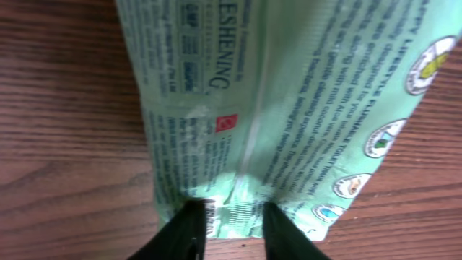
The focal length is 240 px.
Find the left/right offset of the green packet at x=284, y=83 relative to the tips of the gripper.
1.6 centimeters to the right.
